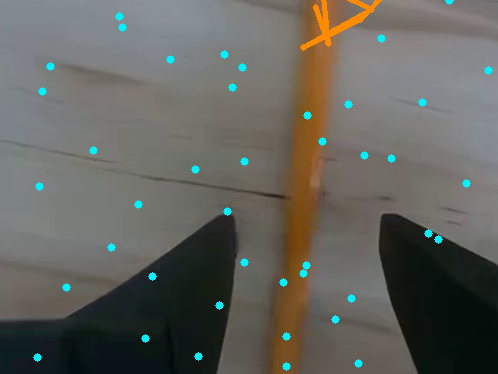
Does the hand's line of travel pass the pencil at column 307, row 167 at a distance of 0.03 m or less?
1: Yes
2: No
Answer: 1
